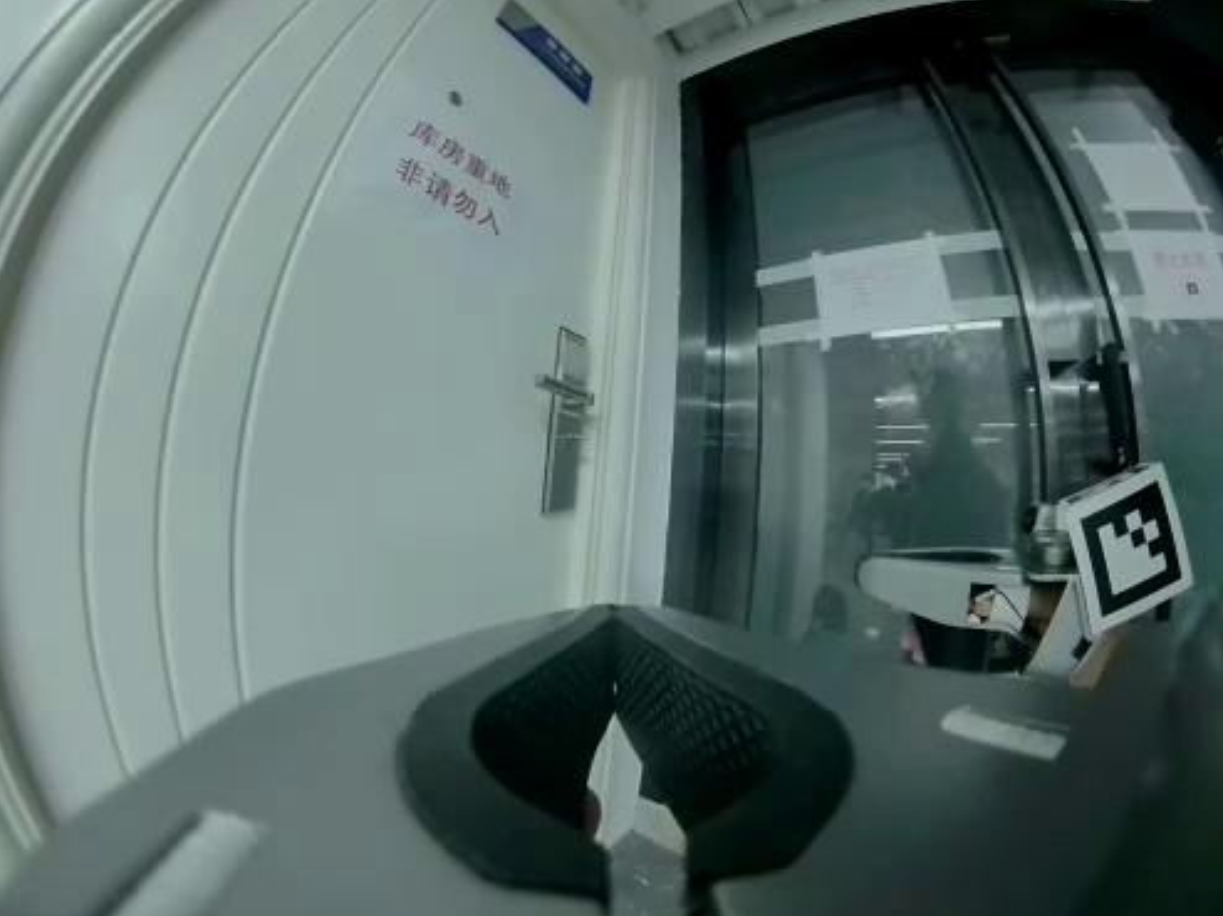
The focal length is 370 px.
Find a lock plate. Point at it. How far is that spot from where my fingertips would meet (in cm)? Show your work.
Where the fingertips would meet: pixel (643, 596), depth ≈ 11.0 cm
Lock plate: pixel (563, 419), depth ≈ 64.8 cm
Ahead = object depth − fingertip depth = 64.8 − 11.0 = 53.8 cm
Right of the fingertips ≈ -10.4 cm
Down from the fingertips ≈ -6.3 cm
Distance = √(ahead² + right² + down²) = √(53.8² + (-10.4)² + (-6.3)²) = 55.2 cm
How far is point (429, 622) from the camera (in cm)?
43.8
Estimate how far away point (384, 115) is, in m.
0.381
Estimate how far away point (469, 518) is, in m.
0.501
